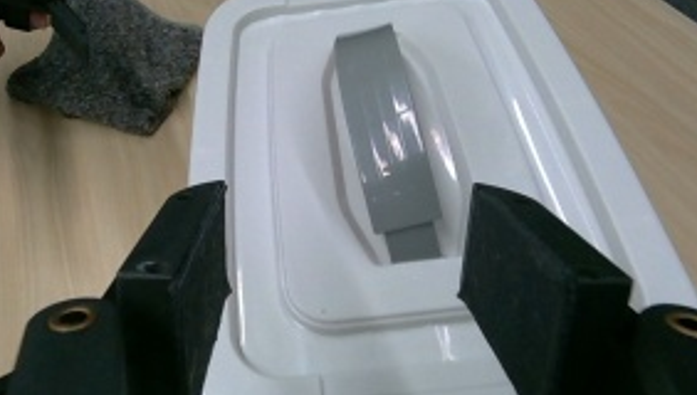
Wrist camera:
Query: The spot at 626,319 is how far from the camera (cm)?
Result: It's roughly 7.4 cm from the lens.
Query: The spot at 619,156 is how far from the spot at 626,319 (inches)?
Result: About 6.1 in.
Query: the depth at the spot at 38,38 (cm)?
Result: It's about 49.5 cm away.
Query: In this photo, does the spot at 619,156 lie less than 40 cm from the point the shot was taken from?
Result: Yes.
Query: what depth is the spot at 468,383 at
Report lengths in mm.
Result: I'd say 171 mm.
